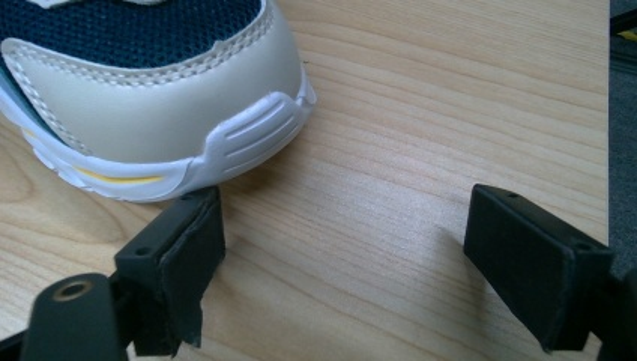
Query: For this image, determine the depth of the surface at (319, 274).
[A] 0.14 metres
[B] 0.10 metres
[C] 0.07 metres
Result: B
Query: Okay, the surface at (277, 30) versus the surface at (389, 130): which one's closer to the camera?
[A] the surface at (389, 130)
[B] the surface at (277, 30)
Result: B
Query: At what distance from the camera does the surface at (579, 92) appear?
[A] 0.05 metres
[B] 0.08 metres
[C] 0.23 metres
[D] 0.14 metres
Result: D
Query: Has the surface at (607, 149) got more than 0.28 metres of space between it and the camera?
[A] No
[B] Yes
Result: A
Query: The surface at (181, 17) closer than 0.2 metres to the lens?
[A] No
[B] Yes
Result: B
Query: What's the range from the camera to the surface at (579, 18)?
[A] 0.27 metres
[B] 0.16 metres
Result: B
